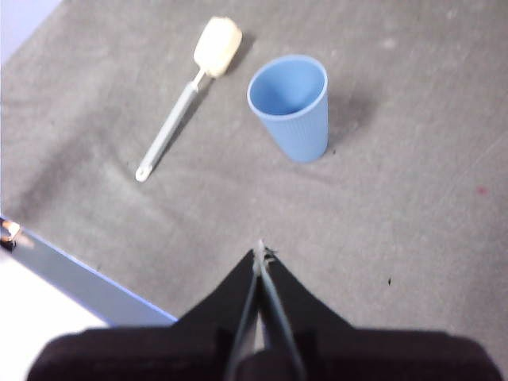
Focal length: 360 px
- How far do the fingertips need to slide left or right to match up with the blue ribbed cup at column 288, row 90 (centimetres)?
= right: 3
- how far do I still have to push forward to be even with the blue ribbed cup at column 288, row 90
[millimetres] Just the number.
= 308
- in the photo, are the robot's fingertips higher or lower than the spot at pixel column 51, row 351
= higher
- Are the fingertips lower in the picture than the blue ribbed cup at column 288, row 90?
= yes
